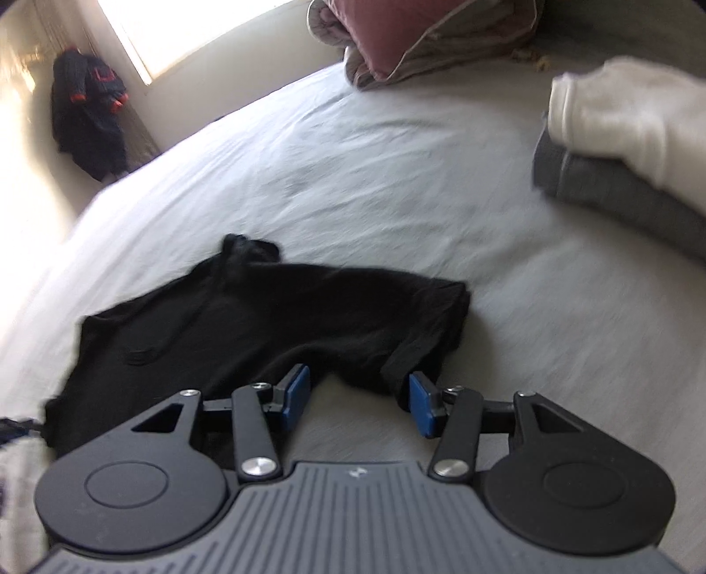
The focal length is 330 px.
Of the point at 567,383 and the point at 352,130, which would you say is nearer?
the point at 567,383

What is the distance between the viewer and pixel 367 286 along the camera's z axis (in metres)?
0.198

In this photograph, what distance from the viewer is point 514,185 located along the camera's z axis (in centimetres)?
22.6

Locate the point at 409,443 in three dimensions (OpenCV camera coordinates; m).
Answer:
(0.025, 0.072, 0.143)

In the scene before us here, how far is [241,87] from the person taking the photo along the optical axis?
1.893m

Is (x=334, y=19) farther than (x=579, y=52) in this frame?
Yes

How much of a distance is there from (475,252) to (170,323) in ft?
0.878

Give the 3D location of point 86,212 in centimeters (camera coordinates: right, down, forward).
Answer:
(-139.2, -41.2, 123.2)

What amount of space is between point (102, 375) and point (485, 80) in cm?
65.6

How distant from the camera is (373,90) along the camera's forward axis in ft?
1.850

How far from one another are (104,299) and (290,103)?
0.670m

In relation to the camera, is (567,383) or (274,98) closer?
(567,383)

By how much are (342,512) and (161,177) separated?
1050 mm

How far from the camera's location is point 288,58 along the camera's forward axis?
1.778 meters

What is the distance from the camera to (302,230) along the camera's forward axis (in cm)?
29.1

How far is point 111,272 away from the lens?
469 millimetres

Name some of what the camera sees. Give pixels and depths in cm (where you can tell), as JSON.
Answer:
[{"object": "folded white garment", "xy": [627, 115]}, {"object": "black T-shirt", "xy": [265, 309], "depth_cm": 22.9}, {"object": "dark jacket", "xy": [88, 119]}, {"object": "pale bed sheet", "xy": [375, 177], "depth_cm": 30.4}]

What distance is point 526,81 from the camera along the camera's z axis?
360 millimetres
